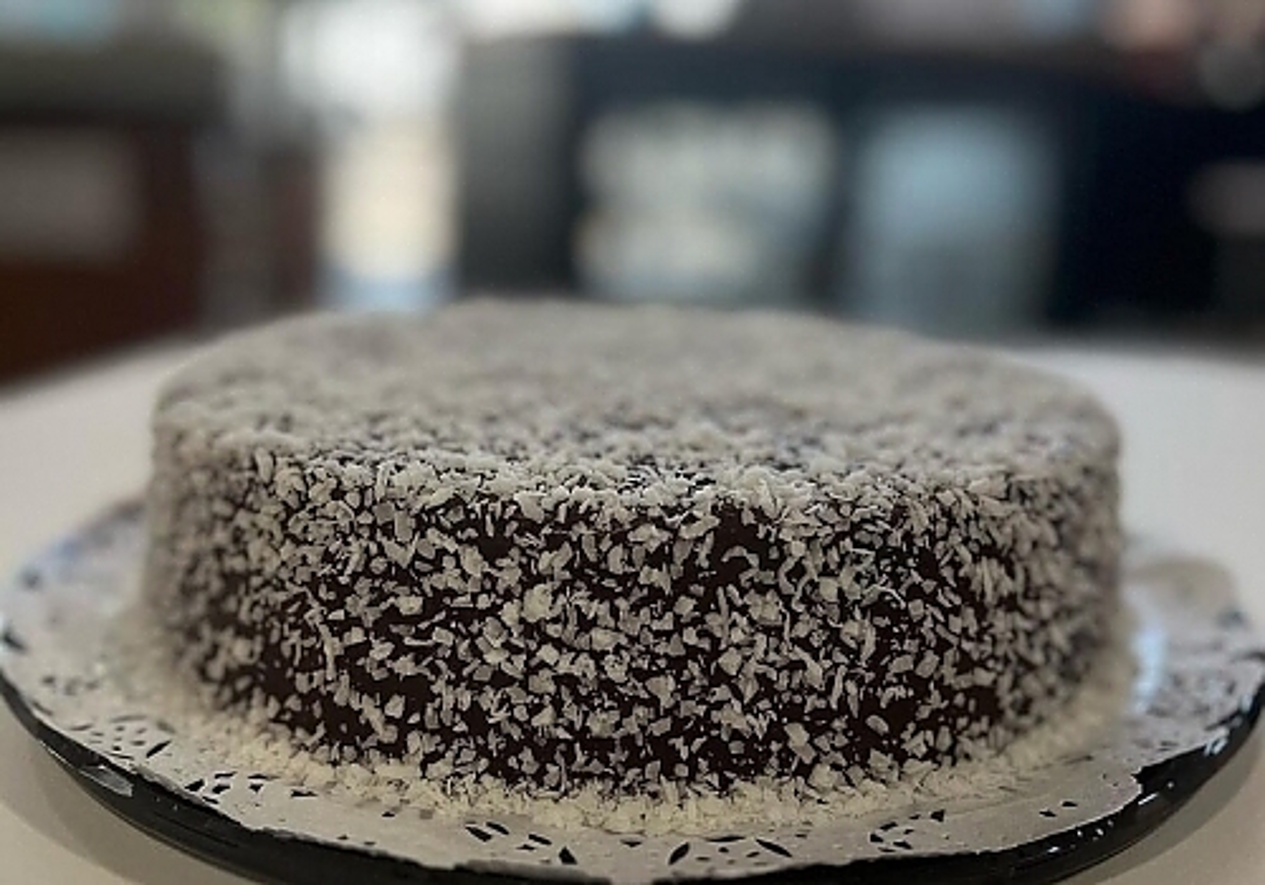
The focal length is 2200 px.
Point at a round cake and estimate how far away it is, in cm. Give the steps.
Position in the image: (631, 544)
Edge pixels: (153, 529), (1116, 560)
Apparent span = √((1116 - 153)² + (560 - 529)²) = 963 px
True span ≈ 23.0 cm
Depth = focal length · true span / apparent span = 2200 · 23.0 / 963 = 52.5 cm
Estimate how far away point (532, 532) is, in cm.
50.4
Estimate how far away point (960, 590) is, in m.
0.528
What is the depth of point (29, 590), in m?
0.610
